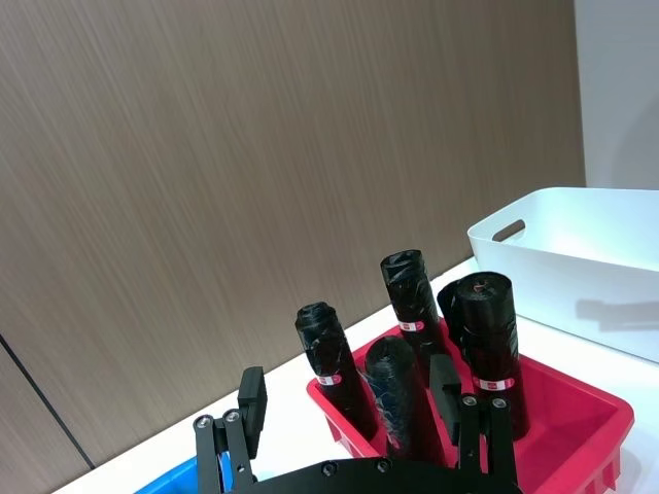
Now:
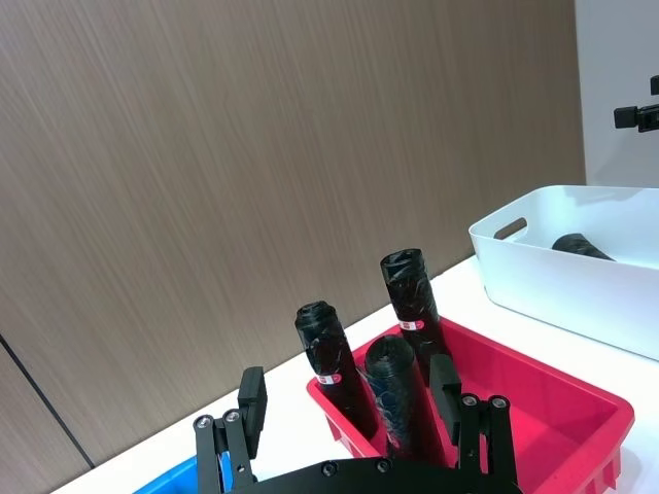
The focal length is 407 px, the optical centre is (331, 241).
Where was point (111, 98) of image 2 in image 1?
[112, 99]
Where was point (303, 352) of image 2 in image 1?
[303, 353]
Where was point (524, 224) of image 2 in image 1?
[523, 226]
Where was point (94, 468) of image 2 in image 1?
[94, 469]
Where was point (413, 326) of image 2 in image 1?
[413, 327]
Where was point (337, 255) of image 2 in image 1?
[337, 256]
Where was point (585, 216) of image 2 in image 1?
[583, 218]
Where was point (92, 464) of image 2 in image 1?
[92, 465]
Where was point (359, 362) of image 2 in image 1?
[360, 363]
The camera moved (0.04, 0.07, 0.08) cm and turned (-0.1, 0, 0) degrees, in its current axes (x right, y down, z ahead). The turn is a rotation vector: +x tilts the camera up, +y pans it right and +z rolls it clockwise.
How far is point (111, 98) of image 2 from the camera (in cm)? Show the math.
Same point in image 1: (112, 99)
Lens distortion: small
Corrected for the turn = (112, 99) rotated by (0.1, 0, 0) degrees = (112, 98)
Parallax in x = 112 - 111 = 1 px, too small to triangulate
Depth ≈ 45.3 cm
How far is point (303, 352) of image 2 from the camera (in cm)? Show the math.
Same point in image 1: (303, 353)
Lens distortion: small
Corrected for the turn = (303, 353) rotated by (0.1, 0, 0) degrees = (303, 352)
Parallax in x = 303 - 303 = 0 px, too small to triangulate
Depth ≈ 62.6 cm
